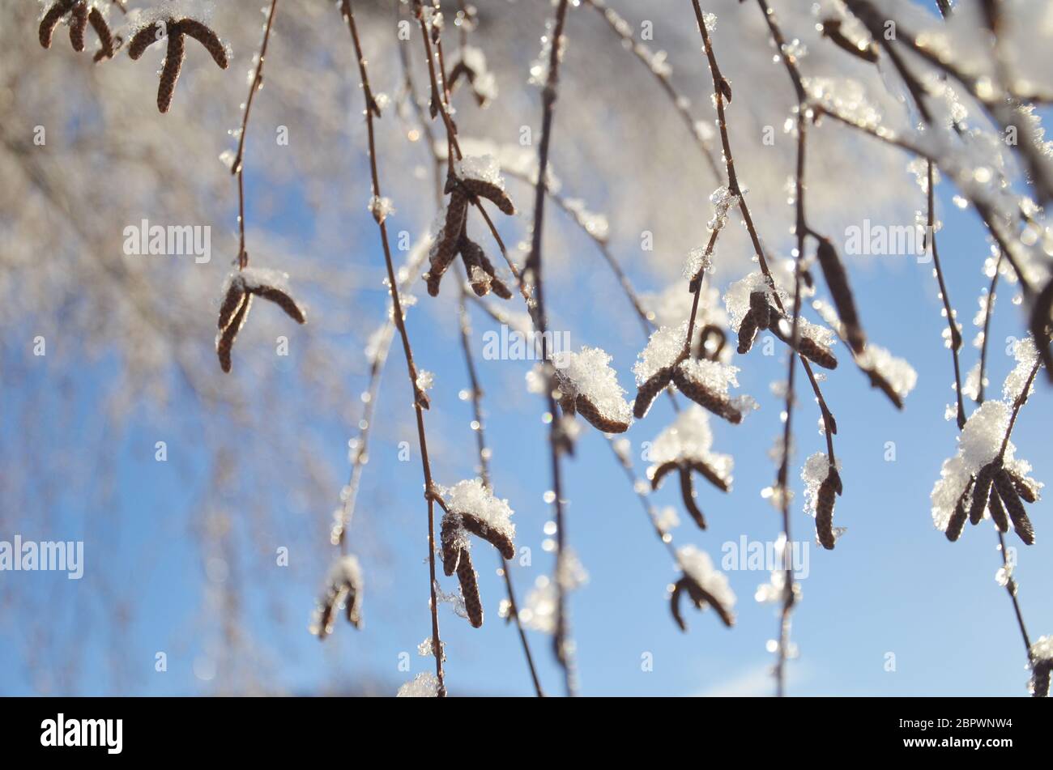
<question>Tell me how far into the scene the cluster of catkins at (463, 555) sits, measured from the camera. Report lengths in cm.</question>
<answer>About 25.5 cm.</answer>
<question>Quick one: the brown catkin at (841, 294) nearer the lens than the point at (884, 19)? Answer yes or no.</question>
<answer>No.</answer>
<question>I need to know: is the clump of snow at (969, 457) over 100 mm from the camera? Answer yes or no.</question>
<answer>Yes.</answer>
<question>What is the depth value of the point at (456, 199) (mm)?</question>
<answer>About 246 mm.</answer>
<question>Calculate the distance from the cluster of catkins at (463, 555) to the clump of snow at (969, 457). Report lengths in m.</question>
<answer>About 0.124 m.</answer>
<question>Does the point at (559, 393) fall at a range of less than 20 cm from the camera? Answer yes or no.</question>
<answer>No.</answer>
